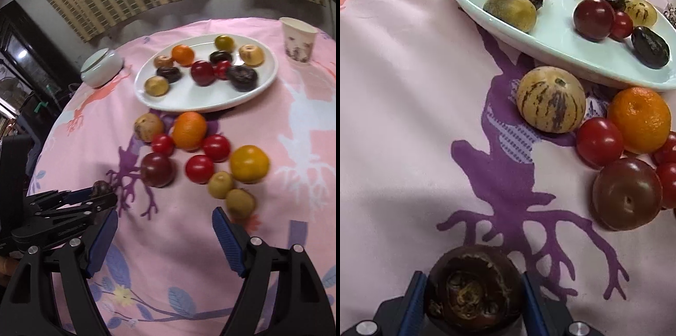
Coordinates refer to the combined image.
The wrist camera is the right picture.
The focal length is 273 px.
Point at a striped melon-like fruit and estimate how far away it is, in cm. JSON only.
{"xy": [551, 100], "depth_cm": 13.2}
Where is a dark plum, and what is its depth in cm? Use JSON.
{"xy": [625, 192], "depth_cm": 12.1}
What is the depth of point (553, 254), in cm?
13.7
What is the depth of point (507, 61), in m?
0.176
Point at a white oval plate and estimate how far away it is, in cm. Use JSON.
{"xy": [565, 47], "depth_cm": 18.4}
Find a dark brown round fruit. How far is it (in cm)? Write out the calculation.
Position in the image: (474, 293)
Edge pixels: (425, 293), (524, 293)
Apparent size = 524 − 425 = 99 px
Actual size ≈ 4.1 cm
Depth = focal length × actual size ÷ apparent size = 273 × 4.1 ÷ 99 = 11.3 cm
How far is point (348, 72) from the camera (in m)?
0.161
